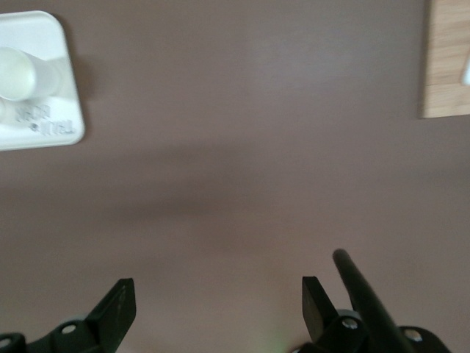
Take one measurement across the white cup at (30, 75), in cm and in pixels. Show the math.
True size ~ 6.8 cm
Opposite edges: (30, 54), (30, 98)
Apparent size = 98 - 54 = 44 px
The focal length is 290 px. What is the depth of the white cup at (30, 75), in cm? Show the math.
Distance = focal length * true size / apparent size = 290 * 6.8 / 44 = 44.8 cm
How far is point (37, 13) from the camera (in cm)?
47.2
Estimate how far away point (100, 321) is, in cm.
11.3
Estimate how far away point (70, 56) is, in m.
0.492
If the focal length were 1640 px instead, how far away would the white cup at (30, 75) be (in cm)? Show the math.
Distance = focal length * true size / apparent size = 1640 * 6.8 / 44 = 253.5 cm
